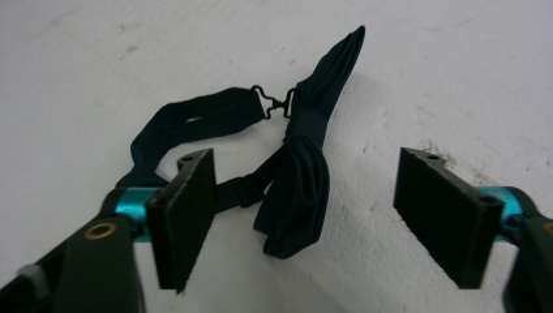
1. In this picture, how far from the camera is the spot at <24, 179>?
6.6 inches
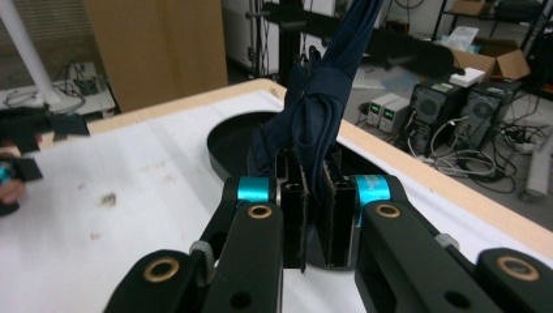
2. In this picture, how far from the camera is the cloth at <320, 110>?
3.6 inches
